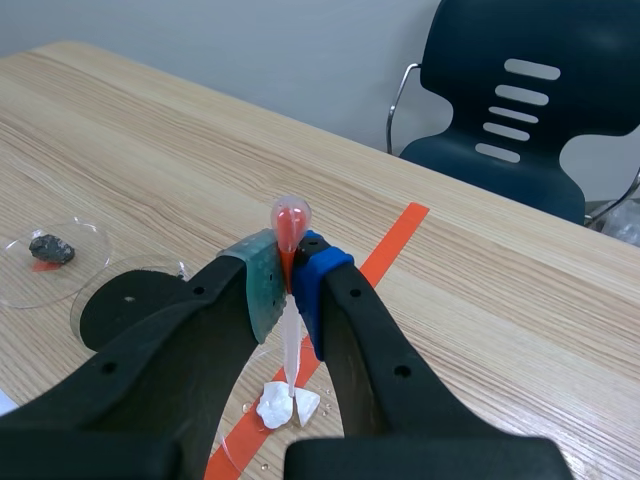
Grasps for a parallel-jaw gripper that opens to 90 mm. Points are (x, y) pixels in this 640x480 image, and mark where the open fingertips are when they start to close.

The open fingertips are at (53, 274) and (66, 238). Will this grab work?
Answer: Yes

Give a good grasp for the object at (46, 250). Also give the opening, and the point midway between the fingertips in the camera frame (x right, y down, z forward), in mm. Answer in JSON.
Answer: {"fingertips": [[47, 274], [66, 239]], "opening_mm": 39, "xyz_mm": [-222, 15, 319]}

